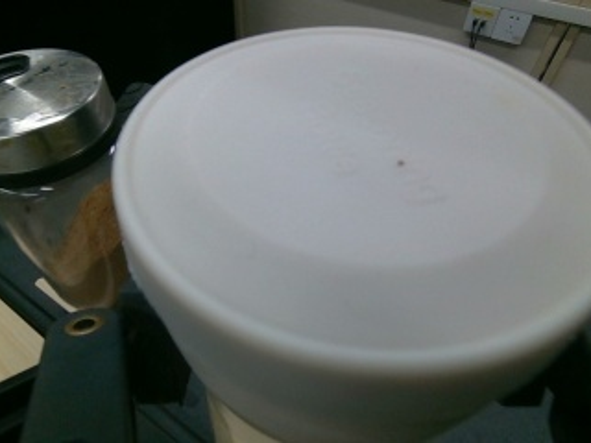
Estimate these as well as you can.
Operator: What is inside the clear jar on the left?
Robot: A brown powder or grainy substance
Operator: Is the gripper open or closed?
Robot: Open, around the white object
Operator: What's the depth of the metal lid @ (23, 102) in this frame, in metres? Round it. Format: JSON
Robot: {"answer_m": 0.15}
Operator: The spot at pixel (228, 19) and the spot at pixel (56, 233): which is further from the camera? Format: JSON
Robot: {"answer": "spot at pixel (228, 19)"}
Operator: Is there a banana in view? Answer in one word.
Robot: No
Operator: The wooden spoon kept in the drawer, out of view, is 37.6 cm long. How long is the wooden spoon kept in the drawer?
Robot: The wooden spoon is 37.6 cm long.
